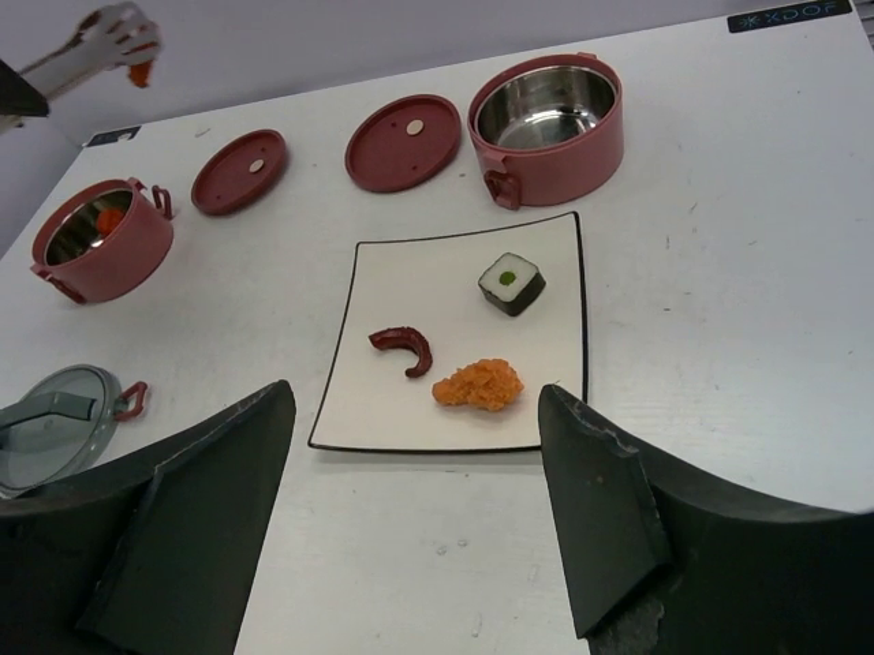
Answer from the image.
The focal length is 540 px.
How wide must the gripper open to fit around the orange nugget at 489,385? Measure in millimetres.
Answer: 36 millimetres
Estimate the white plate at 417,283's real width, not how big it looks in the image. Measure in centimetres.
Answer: 21.4 centimetres
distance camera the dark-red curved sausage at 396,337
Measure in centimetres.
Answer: 45.7 centimetres
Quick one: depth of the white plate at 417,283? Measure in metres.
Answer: 0.498 metres
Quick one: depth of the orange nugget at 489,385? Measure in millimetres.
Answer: 382 millimetres
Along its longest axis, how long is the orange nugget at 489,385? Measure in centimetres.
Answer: 5.3 centimetres
